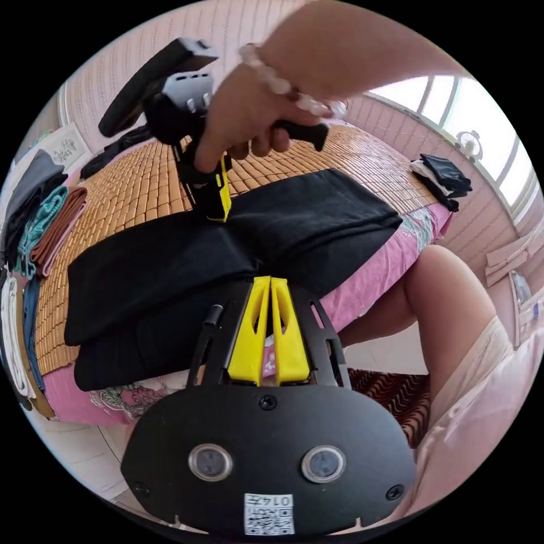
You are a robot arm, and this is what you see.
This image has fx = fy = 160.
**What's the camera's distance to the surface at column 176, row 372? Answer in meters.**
0.160 meters

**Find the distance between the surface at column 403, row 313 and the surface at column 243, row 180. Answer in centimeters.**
57.5 centimeters

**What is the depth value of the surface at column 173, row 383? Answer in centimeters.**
15.6 centimeters

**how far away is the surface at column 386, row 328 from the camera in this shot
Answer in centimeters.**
45.8 centimeters

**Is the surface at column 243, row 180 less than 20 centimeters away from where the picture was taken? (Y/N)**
N

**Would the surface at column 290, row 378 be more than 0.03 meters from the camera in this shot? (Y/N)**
Y

